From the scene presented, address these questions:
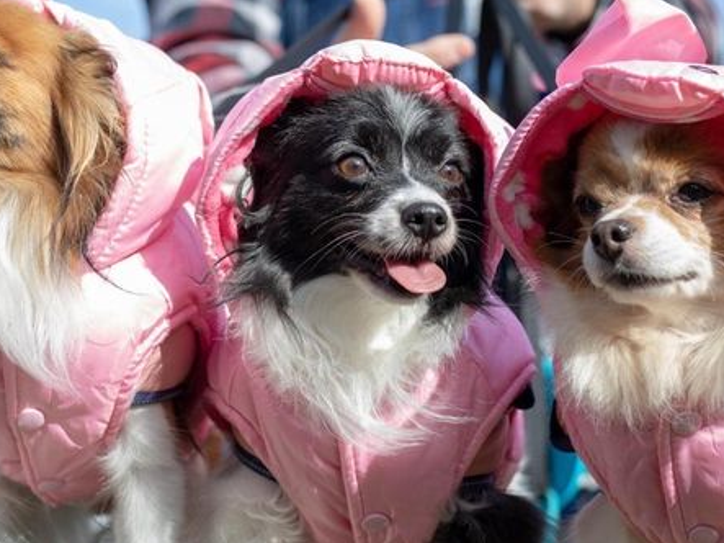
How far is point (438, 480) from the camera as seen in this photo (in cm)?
280

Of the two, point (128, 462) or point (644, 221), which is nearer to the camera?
point (644, 221)

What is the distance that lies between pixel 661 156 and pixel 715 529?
2.32 feet

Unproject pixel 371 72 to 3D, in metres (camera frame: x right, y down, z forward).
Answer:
(0.02, -0.42, 2.79)

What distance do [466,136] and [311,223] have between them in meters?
0.40

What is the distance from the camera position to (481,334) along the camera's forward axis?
2.88 m

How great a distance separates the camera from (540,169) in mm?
2738

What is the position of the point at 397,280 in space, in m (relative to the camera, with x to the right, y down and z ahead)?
(0.07, 0.02, 2.65)

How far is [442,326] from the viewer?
2.80 m

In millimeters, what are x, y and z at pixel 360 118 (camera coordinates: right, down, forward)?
(-3, -318, 2739)

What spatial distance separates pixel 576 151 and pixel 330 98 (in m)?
0.53

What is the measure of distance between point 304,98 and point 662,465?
3.53 feet

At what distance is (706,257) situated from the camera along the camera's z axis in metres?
2.48

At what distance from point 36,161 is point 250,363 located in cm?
66

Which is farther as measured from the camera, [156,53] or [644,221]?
[156,53]

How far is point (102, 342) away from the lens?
2.79 metres

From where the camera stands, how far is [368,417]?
9.06 feet

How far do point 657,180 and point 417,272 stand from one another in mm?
497

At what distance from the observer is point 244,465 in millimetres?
2919

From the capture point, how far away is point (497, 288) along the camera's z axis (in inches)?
135
